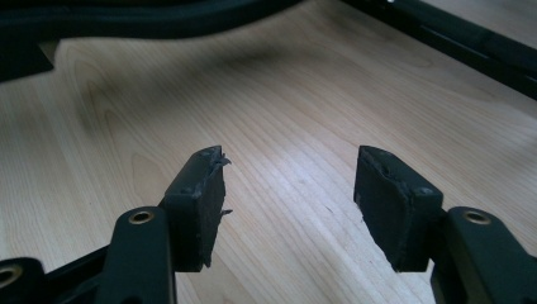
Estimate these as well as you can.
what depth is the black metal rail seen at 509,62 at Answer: 19.3 cm
